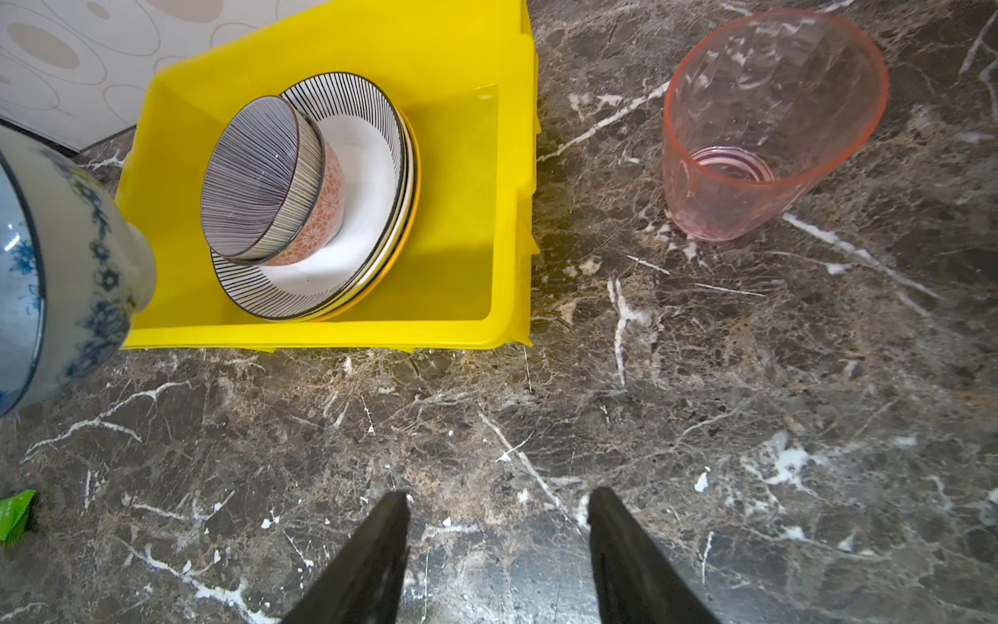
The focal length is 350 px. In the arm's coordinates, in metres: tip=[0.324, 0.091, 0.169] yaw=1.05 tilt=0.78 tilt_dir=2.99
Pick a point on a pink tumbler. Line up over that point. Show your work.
Pink tumbler: at (777, 89)
Where the gripper would land: (573, 444)
Offset right in the picture ≈ 0.129 m
Offset up in the picture ≈ 0.180 m
Picture right, in the arm's axes = (cos(yaw), sin(yaw)) = (cos(1.05), sin(1.05)) = (0.498, 0.867)
Picture up, in the arm's axes = (-sin(yaw), cos(yaw)) = (-0.867, 0.498)
Move = offset right × picture right + offset up × picture up = 0.129 × (0.498, 0.867) + 0.180 × (-0.867, 0.498) = (-0.092, 0.201) m
New position = tip + move = (0.324, 0.091) + (-0.092, 0.201) = (0.232, 0.292) m
Distance to move = √((-0.092)² + 0.201²) = 0.221 m
Lined up to begin with (within 0.02 m)? 0.221 ≥ 0.02, so no
